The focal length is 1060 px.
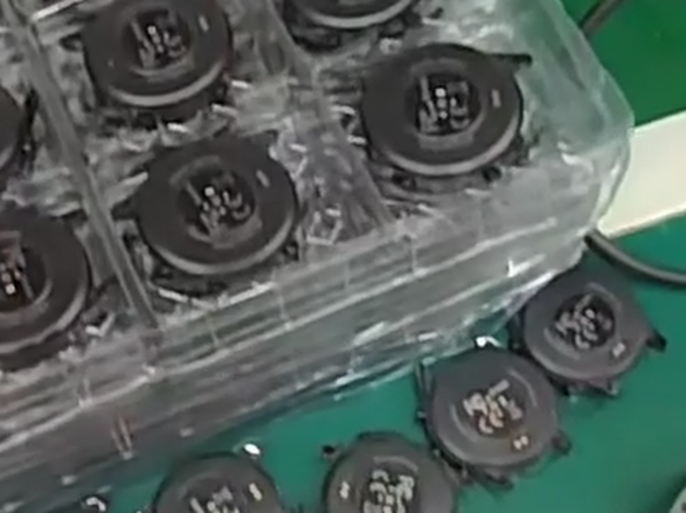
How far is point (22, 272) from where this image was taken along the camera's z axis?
0.285 m

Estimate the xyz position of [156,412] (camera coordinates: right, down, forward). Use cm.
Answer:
(-5.8, 4.9, 32.5)

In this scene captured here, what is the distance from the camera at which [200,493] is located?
35.1cm

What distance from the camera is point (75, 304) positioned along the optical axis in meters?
0.284

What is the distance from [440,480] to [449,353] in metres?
0.050

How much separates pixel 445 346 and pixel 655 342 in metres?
0.073

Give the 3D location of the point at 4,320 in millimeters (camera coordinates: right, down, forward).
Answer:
(-91, 17, 277)

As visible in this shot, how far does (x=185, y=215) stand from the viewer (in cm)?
29.6

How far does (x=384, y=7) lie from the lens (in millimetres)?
335

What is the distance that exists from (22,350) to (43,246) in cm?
3.1

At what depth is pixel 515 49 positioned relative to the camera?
33.5 cm

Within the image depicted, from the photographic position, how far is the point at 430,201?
1.022 feet

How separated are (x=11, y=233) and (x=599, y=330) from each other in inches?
8.22

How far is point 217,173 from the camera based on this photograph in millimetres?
303

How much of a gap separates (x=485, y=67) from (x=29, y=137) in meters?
0.137

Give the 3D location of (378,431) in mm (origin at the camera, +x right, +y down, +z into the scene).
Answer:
(13, 63, 378)

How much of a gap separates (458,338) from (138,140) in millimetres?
139

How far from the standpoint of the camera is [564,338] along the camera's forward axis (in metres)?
0.384
